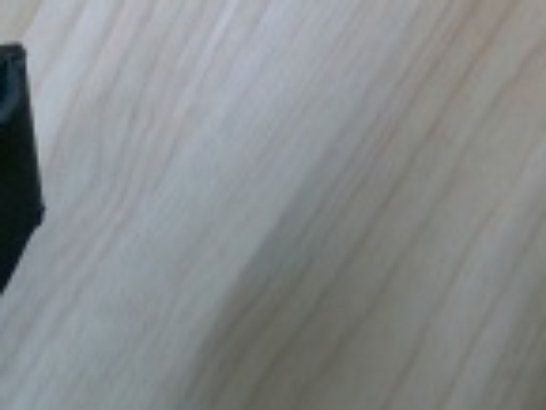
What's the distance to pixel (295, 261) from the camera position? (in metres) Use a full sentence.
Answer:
The distance between the camera and pixel (295, 261) comes out to 0.130 m.
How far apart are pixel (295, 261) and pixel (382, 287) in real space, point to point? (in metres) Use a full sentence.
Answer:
The distance of pixel (295, 261) from pixel (382, 287) is about 0.014 m.
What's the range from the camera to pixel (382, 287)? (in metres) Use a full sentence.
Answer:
Relative to the camera, pixel (382, 287) sits at a depth of 0.126 m.
